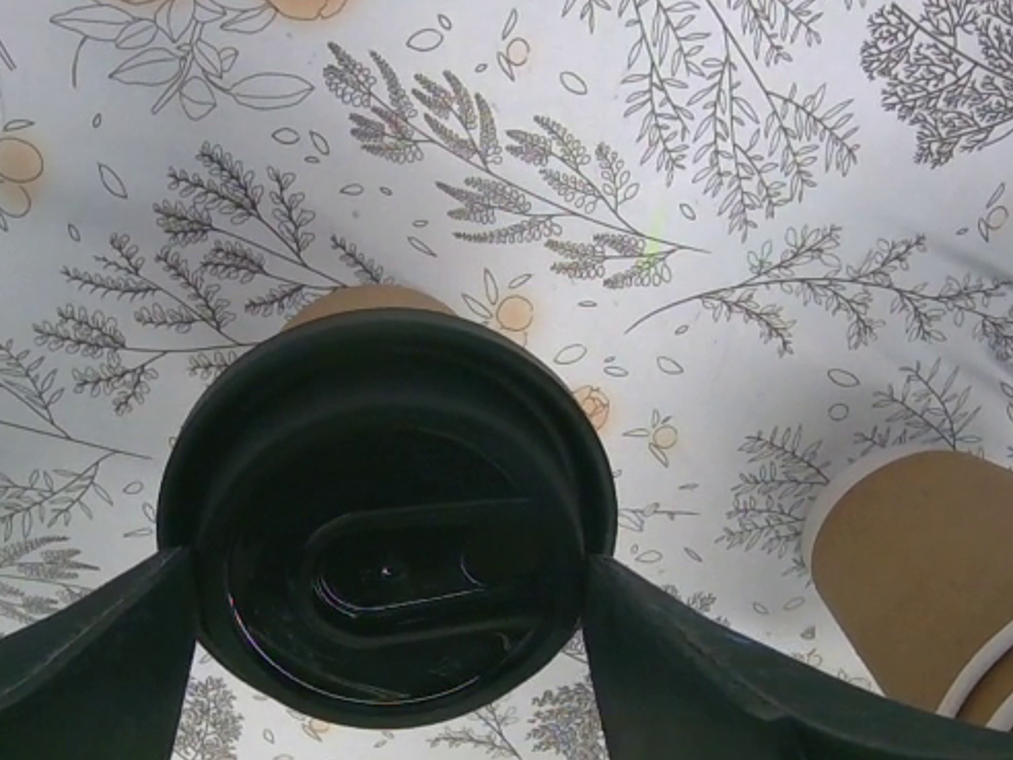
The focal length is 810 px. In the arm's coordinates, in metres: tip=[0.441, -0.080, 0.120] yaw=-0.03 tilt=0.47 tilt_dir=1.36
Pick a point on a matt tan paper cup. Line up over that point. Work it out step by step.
Matt tan paper cup: pixel (935, 548)
Where the gripper would land: (388, 572)
Offset right in the picture ≈ 0.149 m
Offset up in the picture ≈ -0.026 m, ignoring height (the point only appears above the landing spot because of the viewpoint)
Picture right, in the arm's axes = (cos(yaw), sin(yaw)) = (cos(-0.03), sin(-0.03)) = (1.000, -0.030)
Picture up, in the arm's axes = (-sin(yaw), cos(yaw)) = (0.030, 1.000)
Move = offset right × picture right + offset up × picture up = 0.149 × (1.000, -0.030) + (-0.026) × (0.030, 1.000) = (0.148, -0.030) m
Target = tip + move = (0.441, -0.080) + (0.148, -0.030) = (0.589, -0.110) m
Distance to move = √(0.148² + (-0.030)²) = 0.151 m
Lined up to begin with (within 0.02 m)? 0.151 ≥ 0.02, so no
